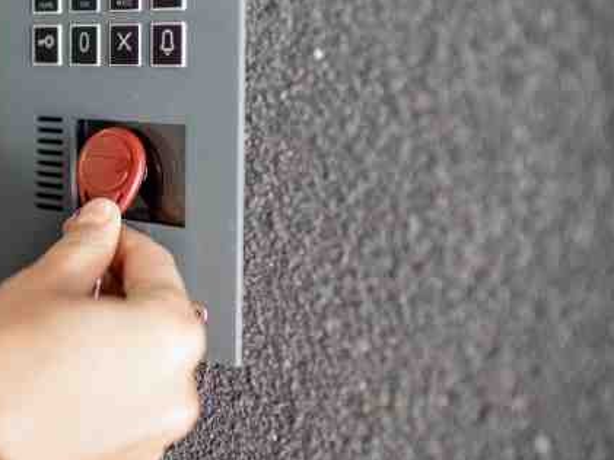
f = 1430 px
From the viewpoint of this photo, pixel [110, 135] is 63.9cm away.
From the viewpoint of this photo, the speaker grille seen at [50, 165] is 67.6cm away.
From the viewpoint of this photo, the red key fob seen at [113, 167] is 63.5cm away.
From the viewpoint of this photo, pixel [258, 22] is 61.2cm away.
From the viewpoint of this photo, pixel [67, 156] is 66.8cm away.
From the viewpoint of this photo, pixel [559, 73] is 54.5cm away.
